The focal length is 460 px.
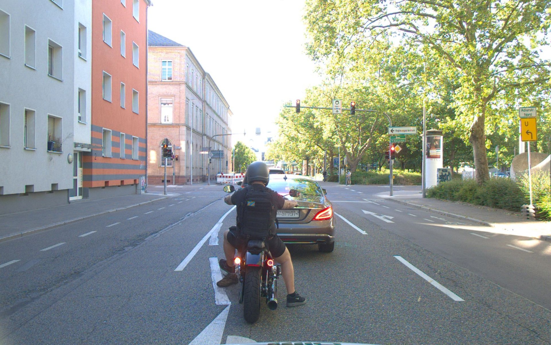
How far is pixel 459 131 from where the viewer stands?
2160cm

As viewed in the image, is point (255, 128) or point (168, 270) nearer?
point (168, 270)

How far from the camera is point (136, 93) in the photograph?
29422 millimetres

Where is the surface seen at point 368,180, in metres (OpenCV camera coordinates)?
(10.16, 1.24, 53.22)

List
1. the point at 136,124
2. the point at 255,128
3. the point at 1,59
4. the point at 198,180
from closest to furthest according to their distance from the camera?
1. the point at 1,59
2. the point at 136,124
3. the point at 255,128
4. the point at 198,180

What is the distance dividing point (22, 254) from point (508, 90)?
19955 millimetres

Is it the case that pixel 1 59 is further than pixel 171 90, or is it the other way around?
pixel 171 90

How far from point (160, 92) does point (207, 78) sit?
48.2 feet

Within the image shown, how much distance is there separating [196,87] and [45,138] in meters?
40.3

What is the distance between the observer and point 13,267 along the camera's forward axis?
25.1 feet

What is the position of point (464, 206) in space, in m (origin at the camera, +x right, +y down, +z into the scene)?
(7.88, 1.50, 19.81)

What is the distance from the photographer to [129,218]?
1550 cm

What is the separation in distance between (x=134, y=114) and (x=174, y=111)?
65.3ft

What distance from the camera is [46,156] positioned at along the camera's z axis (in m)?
17.3

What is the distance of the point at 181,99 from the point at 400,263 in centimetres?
4292

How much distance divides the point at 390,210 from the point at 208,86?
4879 cm

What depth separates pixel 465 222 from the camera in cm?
1506

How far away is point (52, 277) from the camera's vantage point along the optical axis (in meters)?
6.96

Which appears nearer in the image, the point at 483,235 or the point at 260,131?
the point at 483,235

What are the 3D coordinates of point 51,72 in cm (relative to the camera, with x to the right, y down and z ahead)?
(-914, -371, 1858)

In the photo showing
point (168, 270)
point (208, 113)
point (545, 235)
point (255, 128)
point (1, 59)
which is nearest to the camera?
point (168, 270)

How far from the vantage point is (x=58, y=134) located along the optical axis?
18.7 metres

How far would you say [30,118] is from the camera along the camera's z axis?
16.6m
